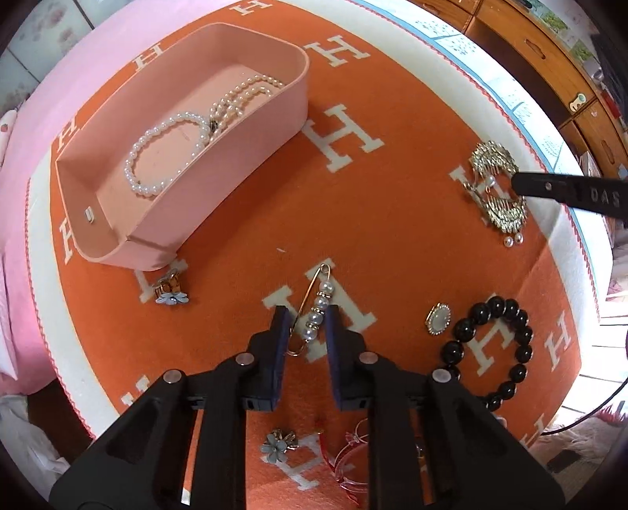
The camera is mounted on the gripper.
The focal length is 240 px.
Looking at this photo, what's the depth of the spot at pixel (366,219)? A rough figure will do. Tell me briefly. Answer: It's roughly 14 cm from the lens.
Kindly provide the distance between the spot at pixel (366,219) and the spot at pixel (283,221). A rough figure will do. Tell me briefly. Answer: ~5 cm
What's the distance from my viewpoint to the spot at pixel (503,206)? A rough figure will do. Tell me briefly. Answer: It's 14 cm away.
